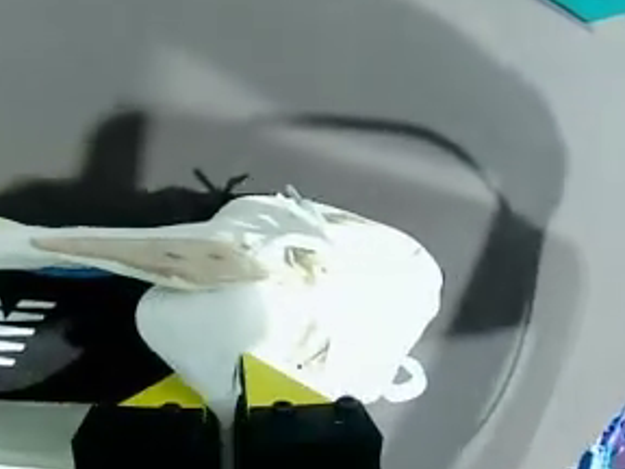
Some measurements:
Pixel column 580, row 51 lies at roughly 46.2 cm from the camera.
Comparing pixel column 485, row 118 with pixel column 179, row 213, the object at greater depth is pixel column 485, row 118.
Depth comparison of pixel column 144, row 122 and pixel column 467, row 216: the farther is pixel column 467, row 216.
